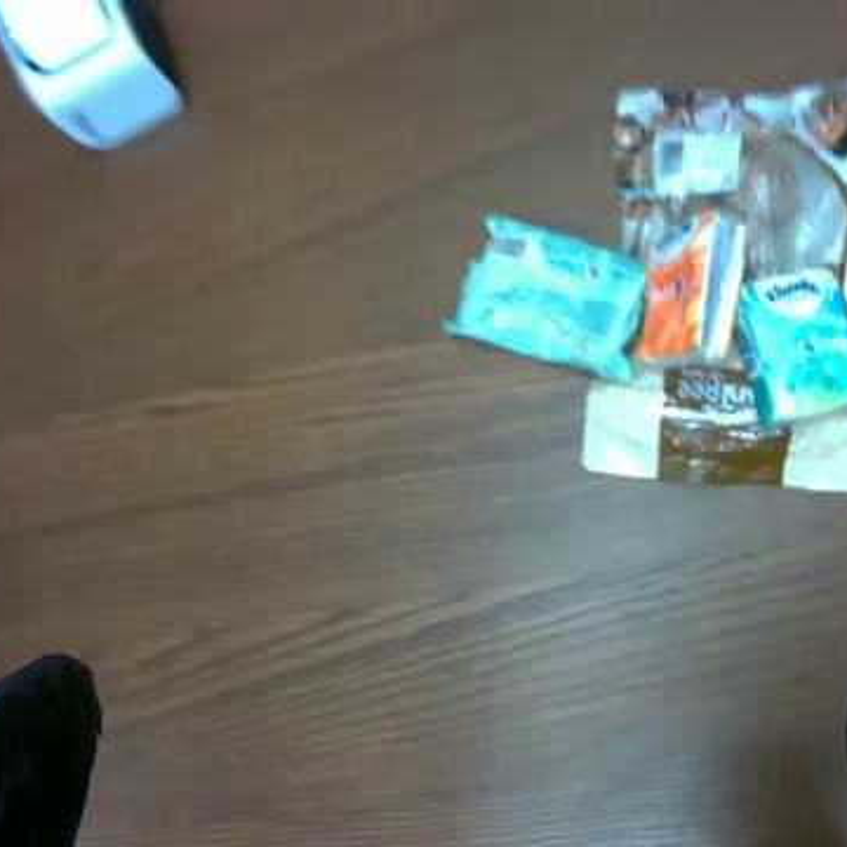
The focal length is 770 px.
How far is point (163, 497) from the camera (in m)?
0.53
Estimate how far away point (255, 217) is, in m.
0.54
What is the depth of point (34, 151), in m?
0.61
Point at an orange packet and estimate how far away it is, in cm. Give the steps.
Pixel: (695, 262)
Edges: (684, 362), (701, 212)
Size in pixels = √((701 - 684)² + (362 - 212)²) = 151 px
Real size ≈ 7.7 cm
Depth = focal length × real size / size in pixels = 770 × 7.7 / 151 = 39.3 cm
